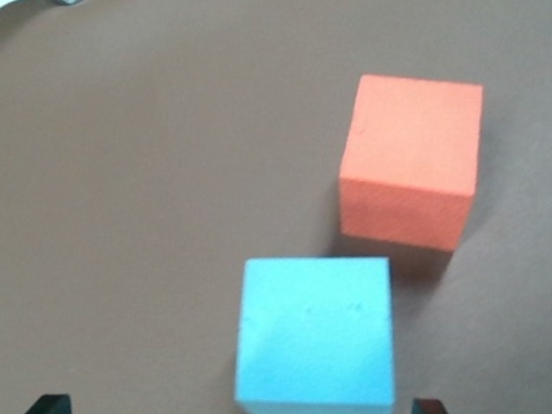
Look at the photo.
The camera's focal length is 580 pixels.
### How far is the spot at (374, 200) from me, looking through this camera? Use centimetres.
Approximately 27.5 centimetres

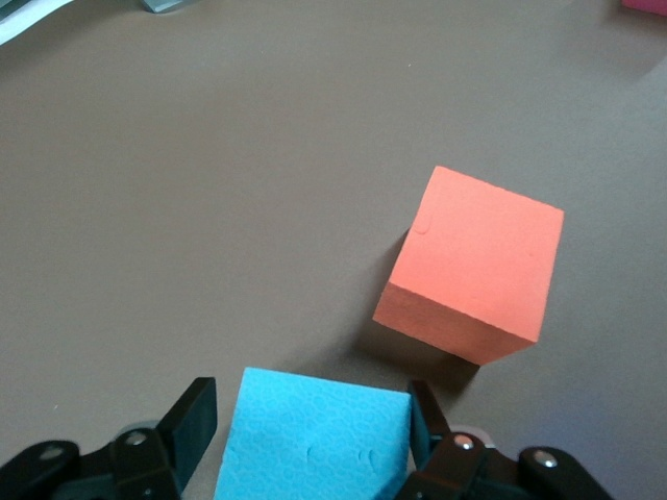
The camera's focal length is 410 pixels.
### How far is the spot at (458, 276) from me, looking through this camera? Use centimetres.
Approximately 15.9 centimetres

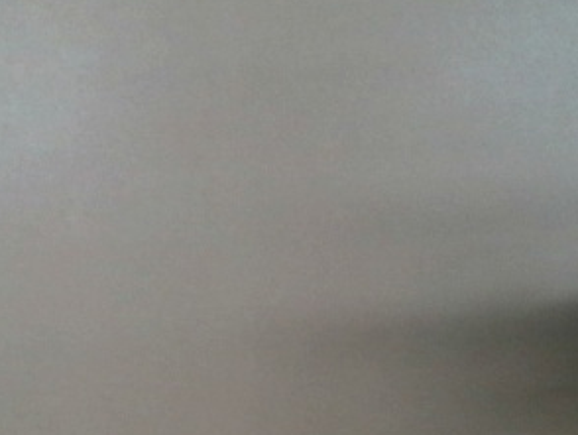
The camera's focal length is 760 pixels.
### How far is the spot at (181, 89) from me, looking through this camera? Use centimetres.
Approximately 59.9 centimetres

